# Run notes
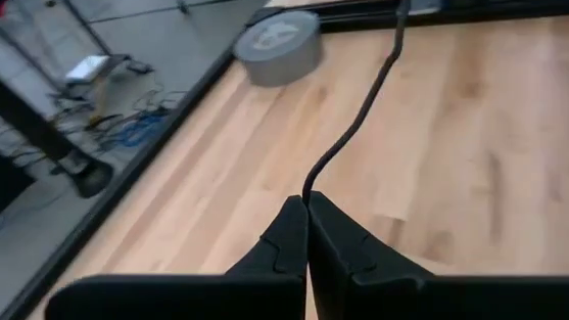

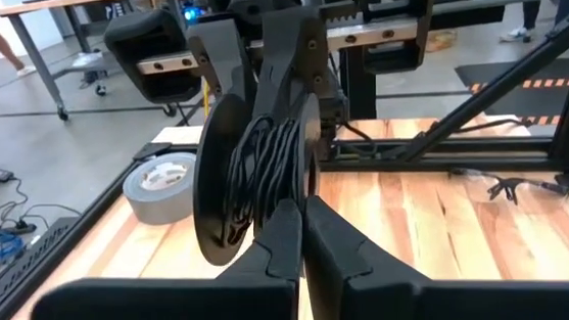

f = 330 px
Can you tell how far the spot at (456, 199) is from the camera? 48.9 cm
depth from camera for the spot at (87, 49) 315.5 cm
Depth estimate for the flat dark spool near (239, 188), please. 11.7 cm
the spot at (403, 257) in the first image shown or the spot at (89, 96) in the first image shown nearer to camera the spot at (403, 257) in the first image shown
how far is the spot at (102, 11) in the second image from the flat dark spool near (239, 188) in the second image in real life 372.7 cm
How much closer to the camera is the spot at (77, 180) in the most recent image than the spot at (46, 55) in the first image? 92.2 cm
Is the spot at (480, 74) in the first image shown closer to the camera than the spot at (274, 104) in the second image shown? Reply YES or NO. NO
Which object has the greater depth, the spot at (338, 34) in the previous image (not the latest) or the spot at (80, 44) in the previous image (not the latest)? the spot at (80, 44) in the previous image (not the latest)
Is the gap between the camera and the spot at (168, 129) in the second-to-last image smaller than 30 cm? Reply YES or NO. NO
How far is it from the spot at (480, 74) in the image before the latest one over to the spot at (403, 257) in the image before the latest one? 40.1 cm
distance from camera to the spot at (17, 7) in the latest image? 230.6 cm
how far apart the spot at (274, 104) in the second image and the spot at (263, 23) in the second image 5.3 cm
